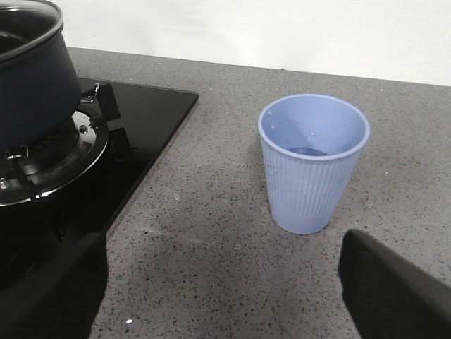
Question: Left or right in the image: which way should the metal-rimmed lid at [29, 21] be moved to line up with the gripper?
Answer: Right.

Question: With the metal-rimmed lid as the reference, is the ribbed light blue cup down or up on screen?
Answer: Down.

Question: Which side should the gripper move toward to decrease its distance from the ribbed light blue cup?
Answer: Right.

